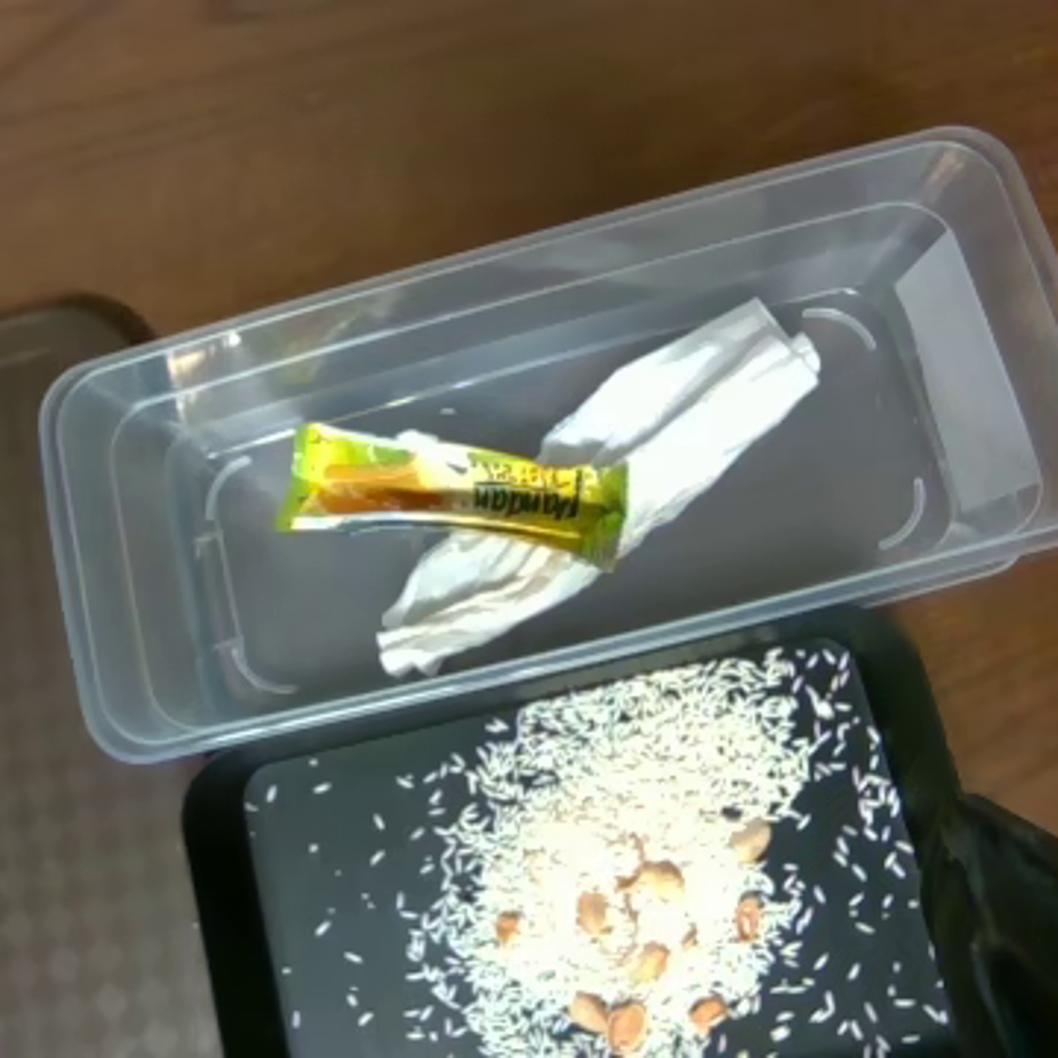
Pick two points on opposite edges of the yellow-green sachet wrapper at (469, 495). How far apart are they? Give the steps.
True span ≈ 12.8 cm
Endpoints: (293, 476), (623, 513)
Span in the image = √((623 − 293)² + (513 − 476)²) = 332 px
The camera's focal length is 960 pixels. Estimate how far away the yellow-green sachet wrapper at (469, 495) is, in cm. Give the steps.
Distance from the camera = focal length × true span ÷ span in the image = 960 × 12.8 ÷ 332 = 37.0 cm
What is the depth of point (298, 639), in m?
0.39
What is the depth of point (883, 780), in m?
0.35
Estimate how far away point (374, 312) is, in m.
0.32
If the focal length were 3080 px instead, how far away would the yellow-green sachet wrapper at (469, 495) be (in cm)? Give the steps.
Distance from the camera = focal length × true span ÷ span in the image = 3080 × 12.8 ÷ 332 = 118.7 cm
